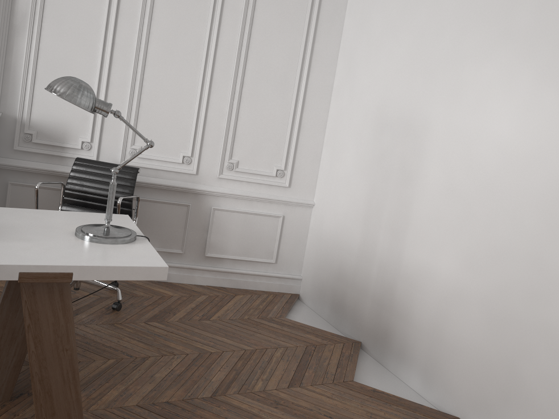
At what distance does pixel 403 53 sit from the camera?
10.9 feet

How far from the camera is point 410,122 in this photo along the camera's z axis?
10.6 ft

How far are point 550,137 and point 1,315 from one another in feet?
8.55

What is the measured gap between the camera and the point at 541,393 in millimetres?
2389

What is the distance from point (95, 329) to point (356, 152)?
6.98 feet

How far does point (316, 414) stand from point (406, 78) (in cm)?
211

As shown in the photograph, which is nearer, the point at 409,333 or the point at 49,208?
the point at 409,333

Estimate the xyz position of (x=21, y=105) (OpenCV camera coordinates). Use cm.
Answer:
(-189, -76, 363)

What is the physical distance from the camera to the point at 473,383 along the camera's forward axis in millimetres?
2720

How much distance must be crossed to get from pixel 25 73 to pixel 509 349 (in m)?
3.58

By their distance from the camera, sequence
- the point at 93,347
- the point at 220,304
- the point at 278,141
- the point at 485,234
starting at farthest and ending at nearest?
the point at 278,141 > the point at 220,304 > the point at 93,347 > the point at 485,234

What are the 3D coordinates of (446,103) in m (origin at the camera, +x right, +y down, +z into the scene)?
(1.00, -0.63, 2.96)

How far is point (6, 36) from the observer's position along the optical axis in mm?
3512

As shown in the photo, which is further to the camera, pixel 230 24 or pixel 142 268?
pixel 230 24

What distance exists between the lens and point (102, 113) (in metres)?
2.20

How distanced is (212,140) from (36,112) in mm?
1311

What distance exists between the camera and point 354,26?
12.6 ft

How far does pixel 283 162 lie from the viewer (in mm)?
4087

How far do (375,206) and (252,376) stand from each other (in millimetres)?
1399

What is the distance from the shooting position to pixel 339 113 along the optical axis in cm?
395

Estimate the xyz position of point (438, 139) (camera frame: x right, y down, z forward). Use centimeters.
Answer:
(96, -42, 301)

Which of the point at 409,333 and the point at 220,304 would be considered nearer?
the point at 409,333

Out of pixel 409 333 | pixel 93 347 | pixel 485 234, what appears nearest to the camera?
pixel 485 234
